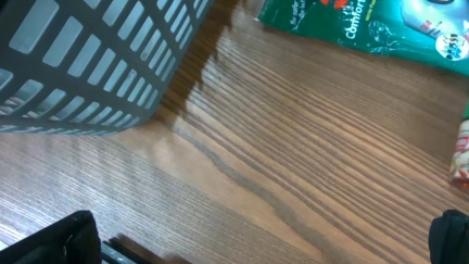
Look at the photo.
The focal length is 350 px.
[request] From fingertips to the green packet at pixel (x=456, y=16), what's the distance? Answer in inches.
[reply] The fingertips are 14.1 in from the green packet at pixel (x=456, y=16).
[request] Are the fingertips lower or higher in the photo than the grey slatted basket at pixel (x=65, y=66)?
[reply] In the photo, the fingertips appear lower than the grey slatted basket at pixel (x=65, y=66).
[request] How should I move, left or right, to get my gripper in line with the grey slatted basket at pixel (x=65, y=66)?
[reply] Left.
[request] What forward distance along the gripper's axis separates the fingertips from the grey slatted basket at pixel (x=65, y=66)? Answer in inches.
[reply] Roughly 4.2 in ahead of the tips.
